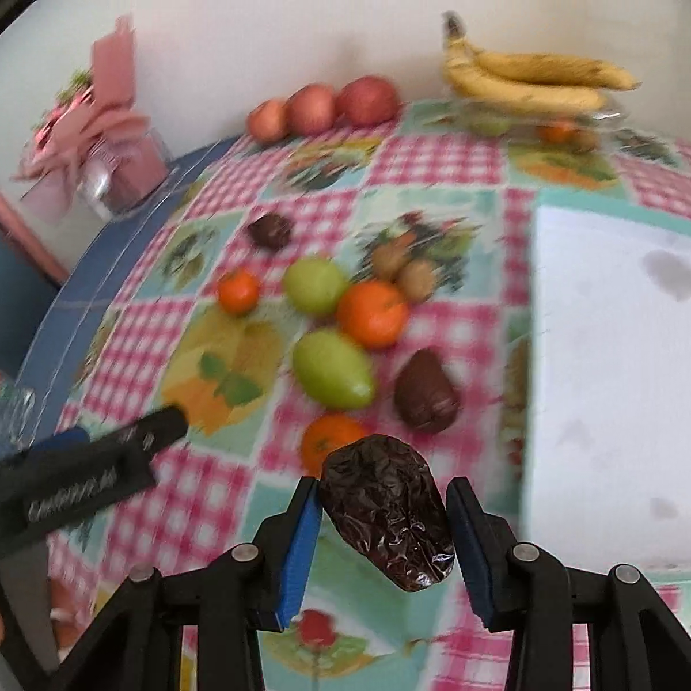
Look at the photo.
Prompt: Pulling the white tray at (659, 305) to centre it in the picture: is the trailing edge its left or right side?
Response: right

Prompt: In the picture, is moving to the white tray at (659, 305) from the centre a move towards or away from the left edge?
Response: away from

